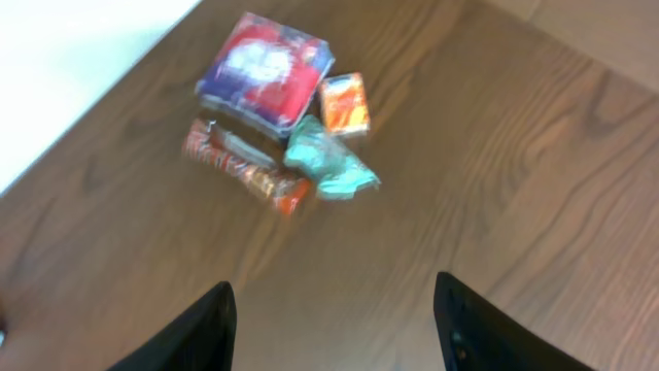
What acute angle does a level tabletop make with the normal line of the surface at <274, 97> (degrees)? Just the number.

83

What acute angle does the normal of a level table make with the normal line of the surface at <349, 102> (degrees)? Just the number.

7

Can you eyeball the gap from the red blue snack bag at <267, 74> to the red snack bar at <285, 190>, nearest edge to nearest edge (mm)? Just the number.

24

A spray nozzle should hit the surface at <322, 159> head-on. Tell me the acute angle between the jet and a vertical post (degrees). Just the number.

10

